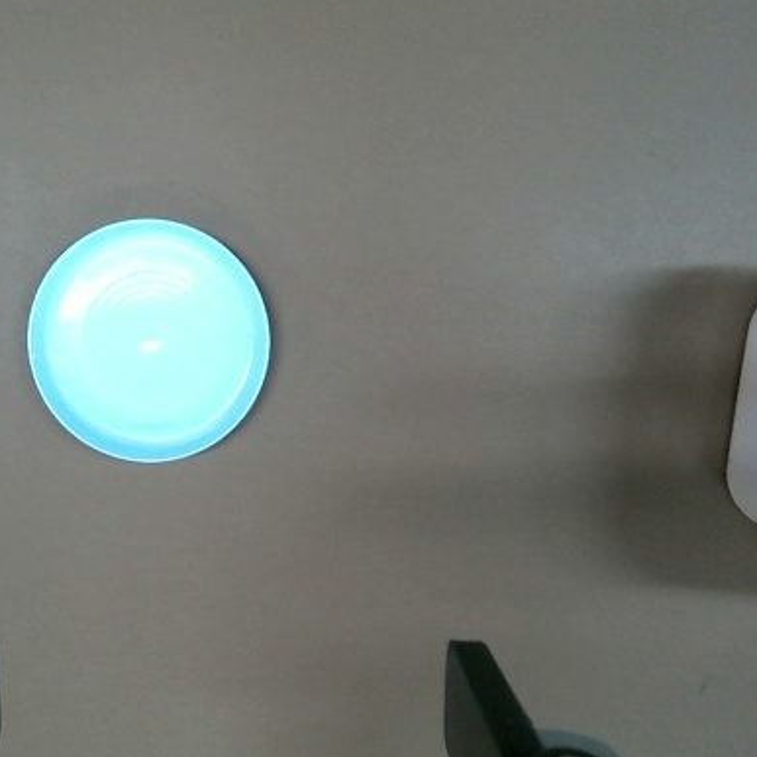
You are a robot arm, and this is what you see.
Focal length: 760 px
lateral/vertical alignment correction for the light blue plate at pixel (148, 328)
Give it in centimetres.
Left: 8.4 centimeters and up: 7.7 centimeters.
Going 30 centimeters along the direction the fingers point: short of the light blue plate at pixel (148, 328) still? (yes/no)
Yes.
